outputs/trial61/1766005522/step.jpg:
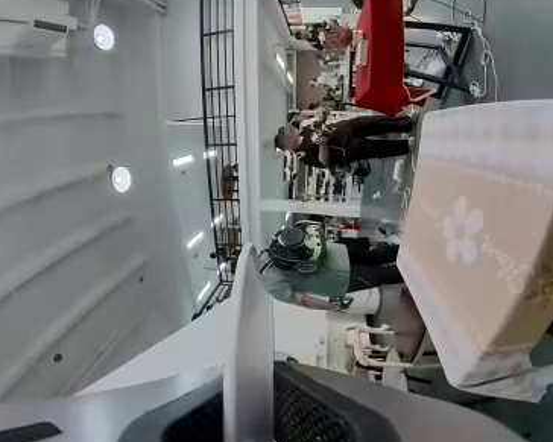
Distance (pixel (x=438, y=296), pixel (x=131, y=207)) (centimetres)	711
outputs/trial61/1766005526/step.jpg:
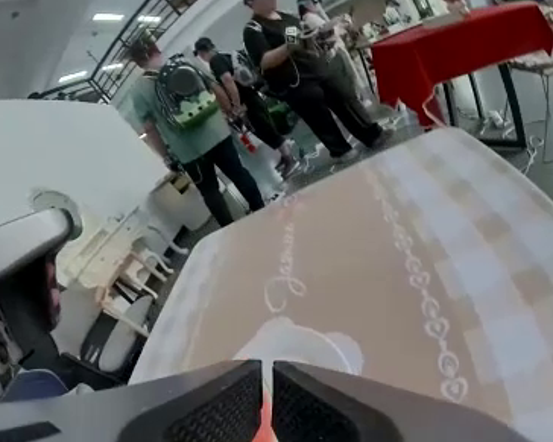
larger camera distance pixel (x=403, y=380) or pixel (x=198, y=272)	pixel (x=198, y=272)
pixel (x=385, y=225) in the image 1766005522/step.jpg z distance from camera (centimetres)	313
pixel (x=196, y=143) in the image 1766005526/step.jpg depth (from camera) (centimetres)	150
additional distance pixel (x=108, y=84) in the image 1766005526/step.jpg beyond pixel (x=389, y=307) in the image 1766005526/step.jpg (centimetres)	399
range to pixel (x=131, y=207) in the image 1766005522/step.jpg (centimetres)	594
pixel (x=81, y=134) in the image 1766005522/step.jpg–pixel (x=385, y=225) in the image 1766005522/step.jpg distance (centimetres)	626
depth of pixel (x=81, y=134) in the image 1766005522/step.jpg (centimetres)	407
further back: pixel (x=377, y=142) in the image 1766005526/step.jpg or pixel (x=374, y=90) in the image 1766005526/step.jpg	pixel (x=374, y=90) in the image 1766005526/step.jpg
